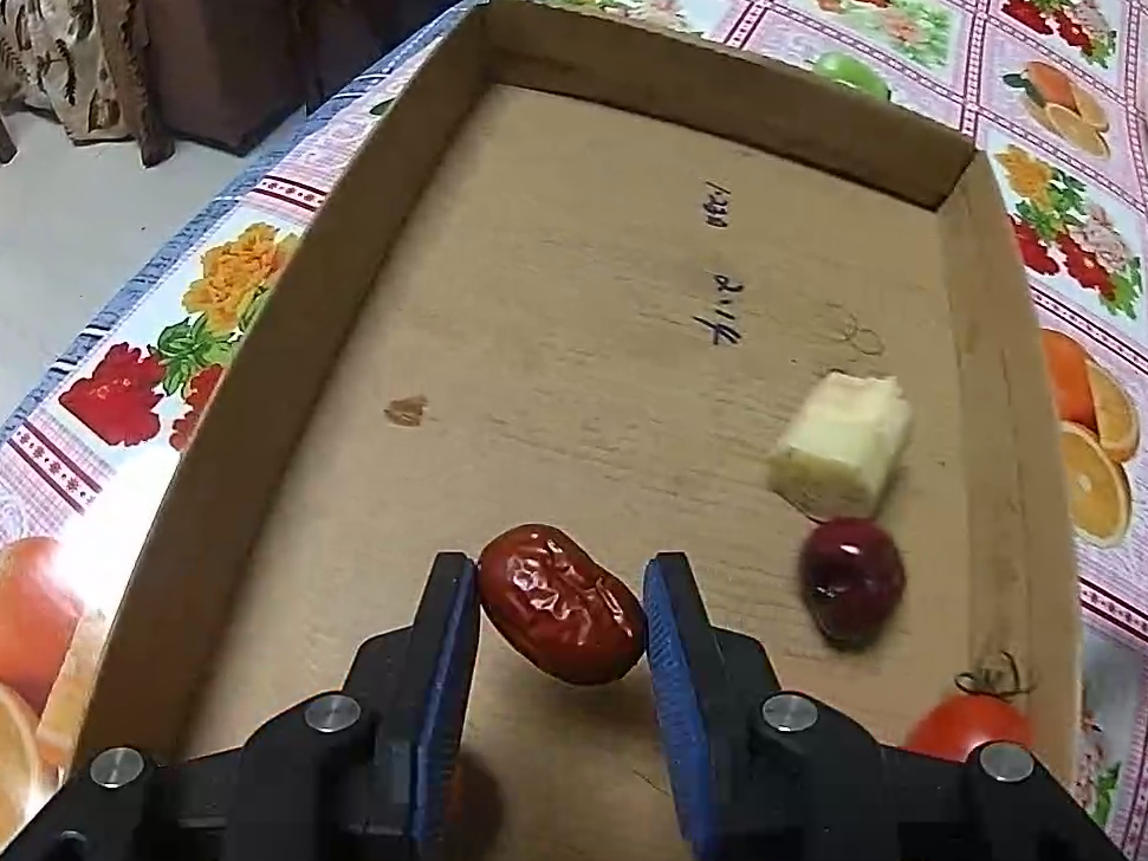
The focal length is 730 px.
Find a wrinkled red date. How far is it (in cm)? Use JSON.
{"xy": [565, 612], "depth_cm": 11.1}
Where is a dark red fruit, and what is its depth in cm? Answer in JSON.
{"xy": [847, 558], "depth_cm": 15.6}
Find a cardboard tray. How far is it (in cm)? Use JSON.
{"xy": [519, 259], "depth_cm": 22.3}
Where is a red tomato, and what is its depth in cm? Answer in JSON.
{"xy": [959, 724], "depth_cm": 13.4}
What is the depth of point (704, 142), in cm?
26.6
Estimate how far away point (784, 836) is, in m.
0.066
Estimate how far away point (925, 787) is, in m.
0.068
